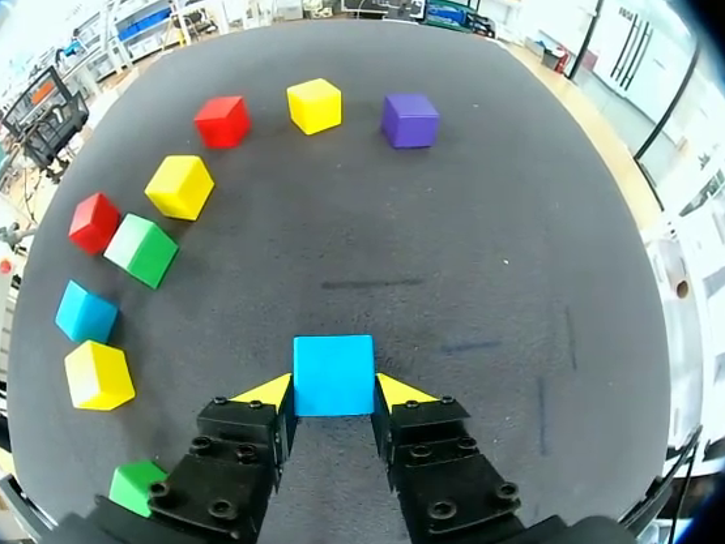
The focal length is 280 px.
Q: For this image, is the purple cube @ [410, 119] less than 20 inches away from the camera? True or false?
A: True
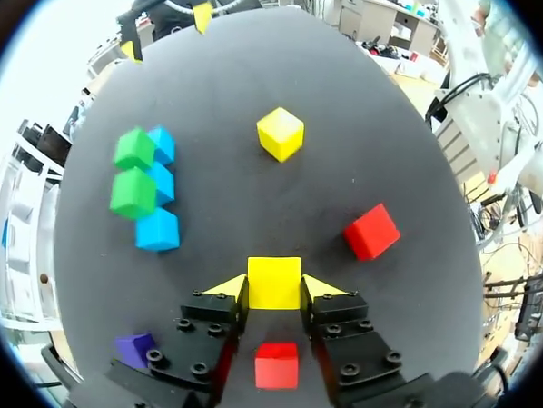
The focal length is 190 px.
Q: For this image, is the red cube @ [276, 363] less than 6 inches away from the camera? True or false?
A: True
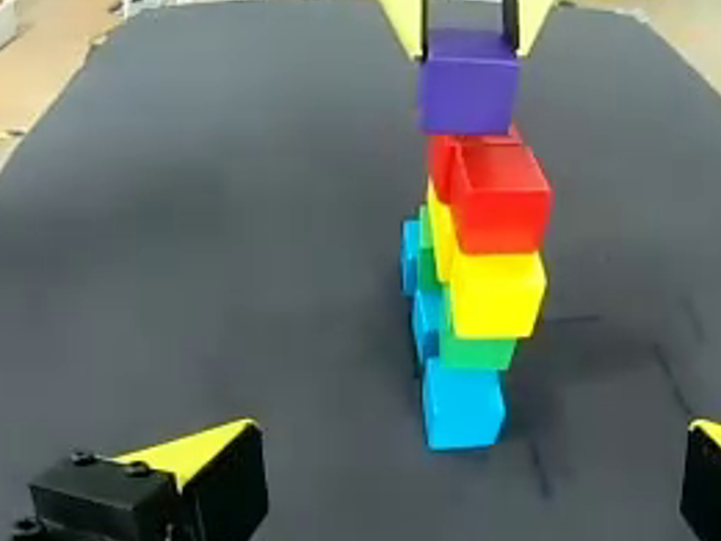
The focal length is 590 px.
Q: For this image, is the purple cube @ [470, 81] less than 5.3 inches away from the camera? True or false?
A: False
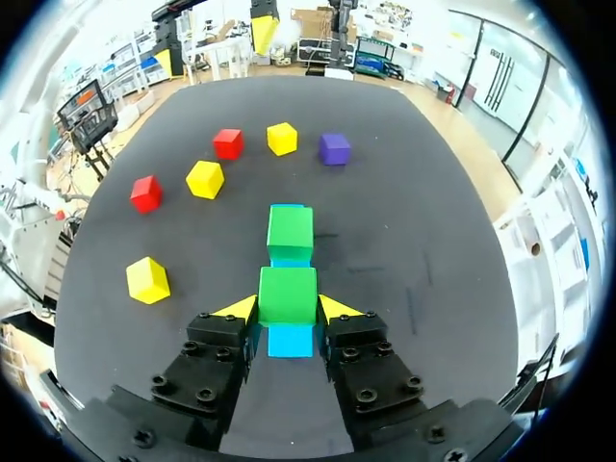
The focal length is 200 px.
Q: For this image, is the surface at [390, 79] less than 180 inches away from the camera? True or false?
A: True
